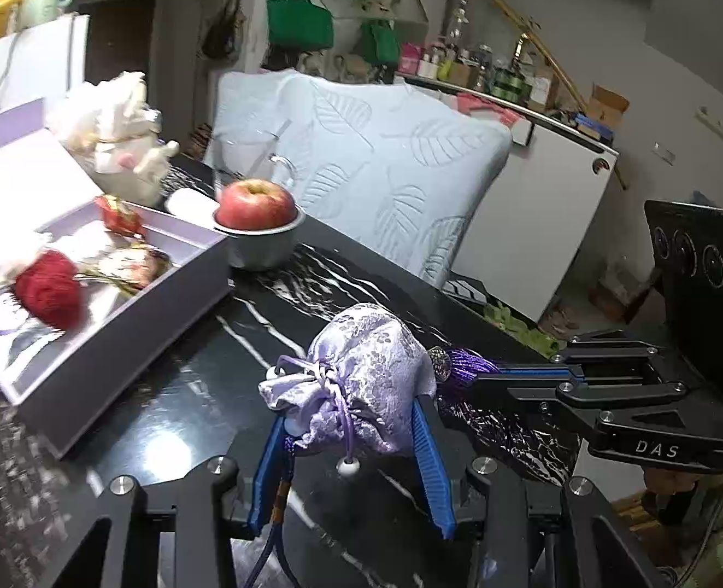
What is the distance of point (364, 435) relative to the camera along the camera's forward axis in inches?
3.86

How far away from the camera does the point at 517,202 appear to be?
140.4 centimetres

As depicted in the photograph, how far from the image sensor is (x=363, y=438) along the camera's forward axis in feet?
0.321

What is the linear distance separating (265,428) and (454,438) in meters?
0.055

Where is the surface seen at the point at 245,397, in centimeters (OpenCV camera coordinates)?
(-8.1, 7.2, 21.7)

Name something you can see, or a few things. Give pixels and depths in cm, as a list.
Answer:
- black marbled table (175, 382): 21.1 cm
- apple (256, 205): 28.8 cm

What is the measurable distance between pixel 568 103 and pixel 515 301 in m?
1.095

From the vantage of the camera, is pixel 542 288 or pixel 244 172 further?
pixel 542 288

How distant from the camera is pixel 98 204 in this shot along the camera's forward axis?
255 mm

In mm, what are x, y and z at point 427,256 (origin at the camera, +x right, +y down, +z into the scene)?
(99, -57, 501)

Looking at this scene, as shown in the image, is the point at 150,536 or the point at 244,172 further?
the point at 244,172

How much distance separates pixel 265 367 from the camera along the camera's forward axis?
24.2 centimetres

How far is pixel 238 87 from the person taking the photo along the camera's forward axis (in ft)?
2.759

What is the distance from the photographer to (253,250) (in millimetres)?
303

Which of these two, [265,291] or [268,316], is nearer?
[268,316]

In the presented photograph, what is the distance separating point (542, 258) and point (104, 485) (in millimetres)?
1689

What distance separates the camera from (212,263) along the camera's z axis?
264mm

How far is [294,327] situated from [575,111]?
1.645 metres
